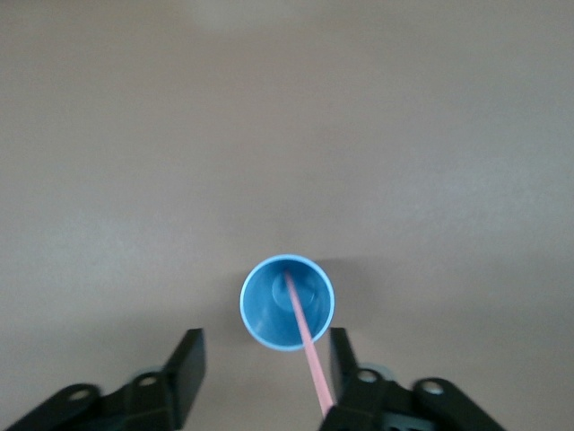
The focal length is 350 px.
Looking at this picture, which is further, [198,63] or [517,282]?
[198,63]

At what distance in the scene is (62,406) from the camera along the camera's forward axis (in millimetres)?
99

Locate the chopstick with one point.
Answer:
(305, 338)

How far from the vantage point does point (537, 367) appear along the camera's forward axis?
367 millimetres

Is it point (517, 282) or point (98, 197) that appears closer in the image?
point (517, 282)

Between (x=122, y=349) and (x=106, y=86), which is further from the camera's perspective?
(x=106, y=86)

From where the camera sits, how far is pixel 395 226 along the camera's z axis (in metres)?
0.392

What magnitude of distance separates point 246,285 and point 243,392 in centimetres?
16.4

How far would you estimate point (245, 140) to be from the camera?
1.352 feet

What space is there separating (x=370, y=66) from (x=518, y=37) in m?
0.174

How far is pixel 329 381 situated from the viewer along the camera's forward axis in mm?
368

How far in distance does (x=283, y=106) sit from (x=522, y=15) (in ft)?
0.980

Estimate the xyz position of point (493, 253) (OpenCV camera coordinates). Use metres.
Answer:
(0.226, 0.041, 0.382)

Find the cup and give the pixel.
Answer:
(269, 310)

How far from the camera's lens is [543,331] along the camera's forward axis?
370 mm

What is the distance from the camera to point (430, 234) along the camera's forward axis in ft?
1.274

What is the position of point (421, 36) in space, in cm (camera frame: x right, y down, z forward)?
(15.7, -21.5, 41.0)

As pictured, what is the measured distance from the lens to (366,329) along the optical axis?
384mm

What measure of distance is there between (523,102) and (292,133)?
0.875ft
